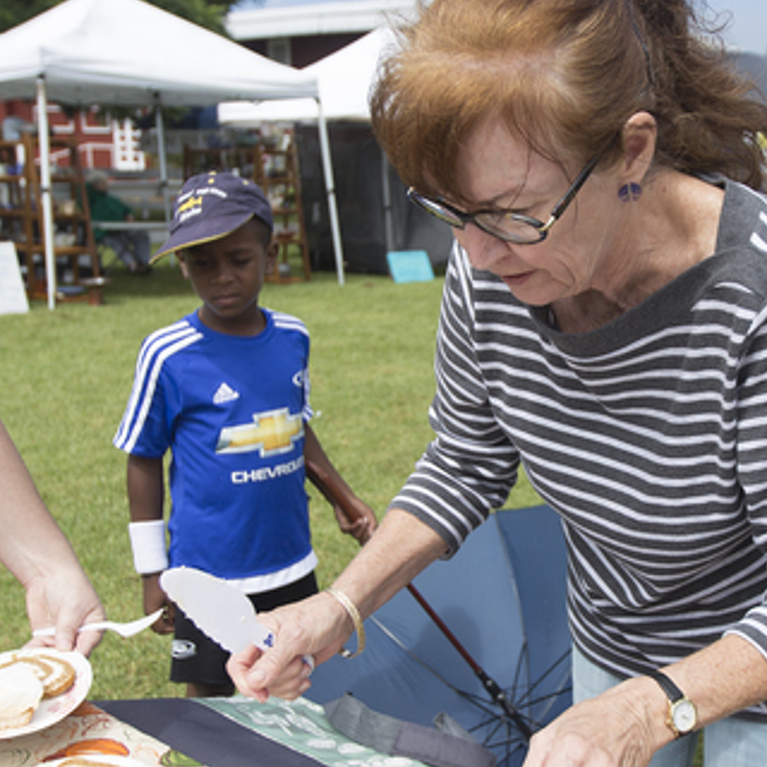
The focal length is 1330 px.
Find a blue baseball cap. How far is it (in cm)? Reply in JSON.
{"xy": [214, 209], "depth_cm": 212.5}
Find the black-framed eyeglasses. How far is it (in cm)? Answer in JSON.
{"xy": [506, 219], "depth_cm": 111.5}
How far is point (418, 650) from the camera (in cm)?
220.3
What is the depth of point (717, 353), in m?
1.144
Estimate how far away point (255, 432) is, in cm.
211.2
